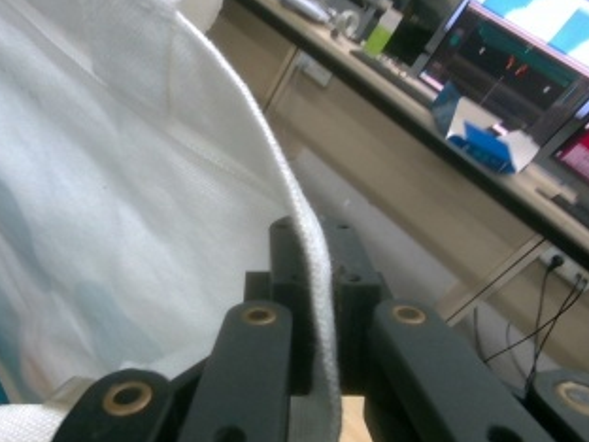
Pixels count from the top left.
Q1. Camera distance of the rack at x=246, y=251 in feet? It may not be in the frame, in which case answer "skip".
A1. skip

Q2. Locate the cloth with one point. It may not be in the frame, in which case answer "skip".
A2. x=314, y=278

